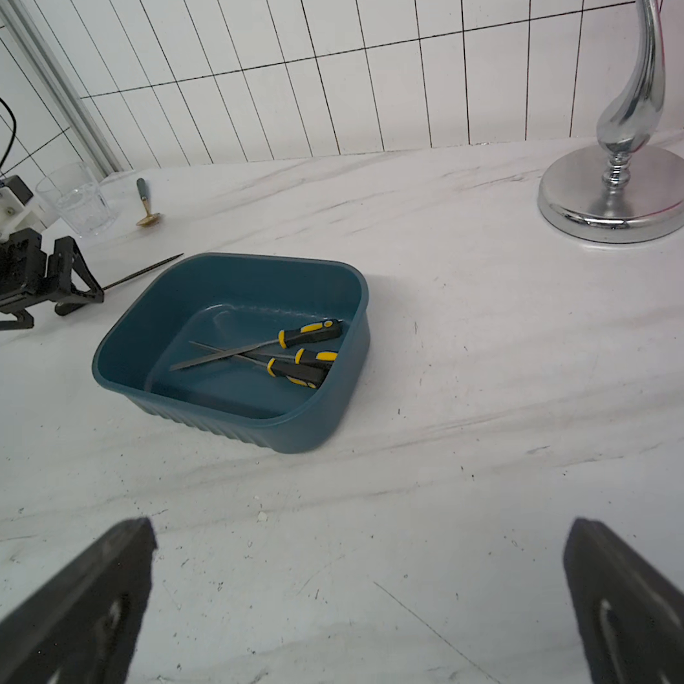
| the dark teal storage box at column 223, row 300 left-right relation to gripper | Left |
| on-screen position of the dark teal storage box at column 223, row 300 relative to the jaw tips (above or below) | Above |
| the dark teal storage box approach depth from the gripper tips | 372 millimetres |
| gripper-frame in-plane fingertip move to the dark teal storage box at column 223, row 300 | Left by 159 millimetres / down by 134 millimetres |
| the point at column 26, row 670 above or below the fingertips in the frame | Below |
